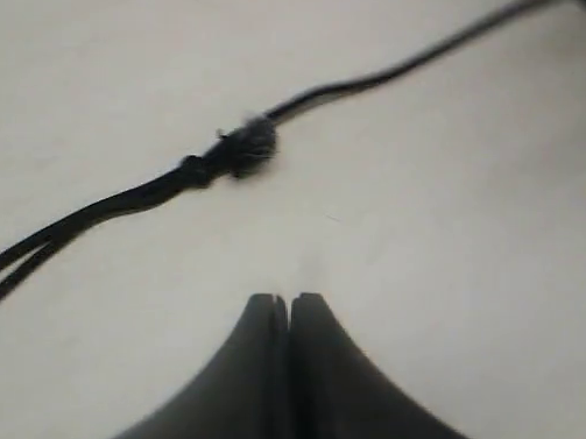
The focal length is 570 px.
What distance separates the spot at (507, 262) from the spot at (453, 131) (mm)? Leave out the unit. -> 98
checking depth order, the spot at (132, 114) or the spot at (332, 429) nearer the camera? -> spot at (332, 429)
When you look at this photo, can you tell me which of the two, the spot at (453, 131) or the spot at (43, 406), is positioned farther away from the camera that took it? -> spot at (453, 131)
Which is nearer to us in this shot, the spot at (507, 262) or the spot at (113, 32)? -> spot at (507, 262)
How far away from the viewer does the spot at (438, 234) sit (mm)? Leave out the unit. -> 366
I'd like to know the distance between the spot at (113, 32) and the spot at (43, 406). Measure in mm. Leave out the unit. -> 263
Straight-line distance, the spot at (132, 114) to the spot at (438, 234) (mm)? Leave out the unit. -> 222
